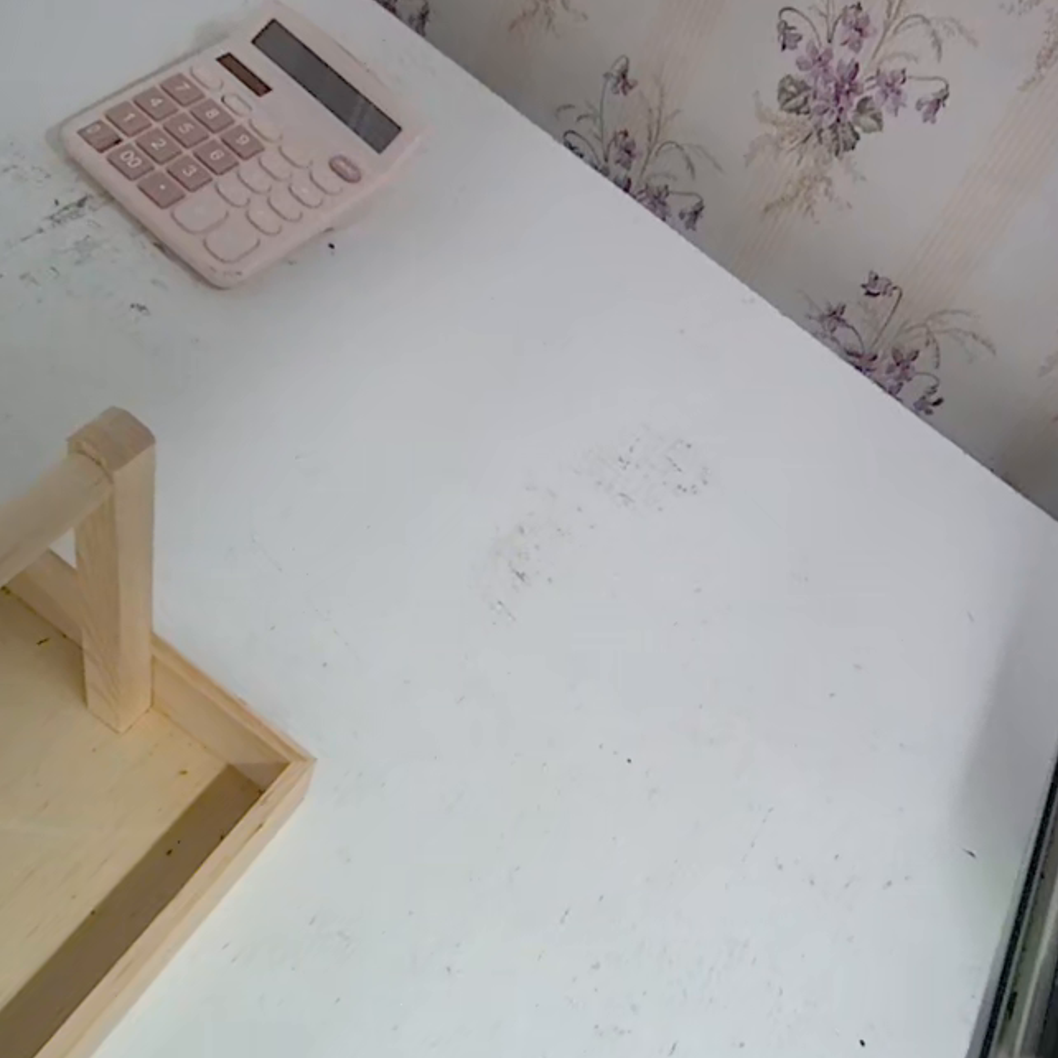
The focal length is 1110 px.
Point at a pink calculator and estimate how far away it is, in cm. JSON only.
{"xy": [244, 145], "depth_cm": 57.7}
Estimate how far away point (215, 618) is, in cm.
45.2
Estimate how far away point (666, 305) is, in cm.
66.8
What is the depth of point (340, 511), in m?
0.502
